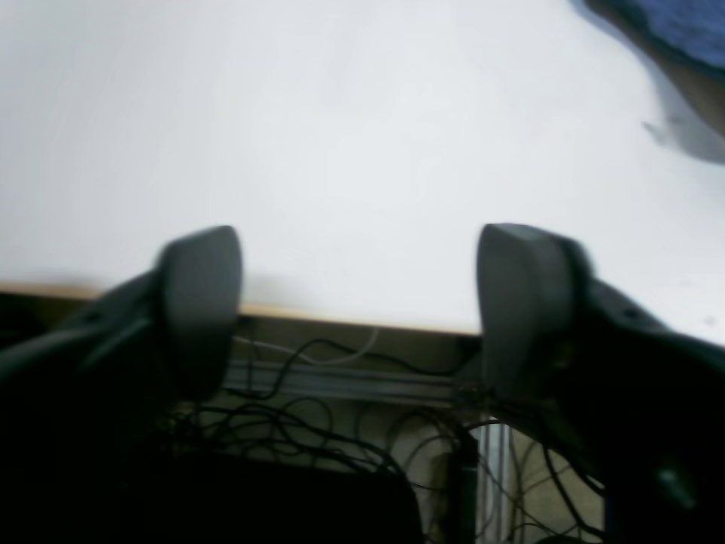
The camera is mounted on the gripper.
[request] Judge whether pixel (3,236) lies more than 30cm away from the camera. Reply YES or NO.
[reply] NO
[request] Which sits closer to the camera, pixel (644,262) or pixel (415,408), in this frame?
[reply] Pixel (644,262)
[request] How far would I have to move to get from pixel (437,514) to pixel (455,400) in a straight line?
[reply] 23.6cm
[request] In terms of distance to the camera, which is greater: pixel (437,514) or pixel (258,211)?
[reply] Pixel (437,514)
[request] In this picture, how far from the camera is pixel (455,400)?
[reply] 83.1cm
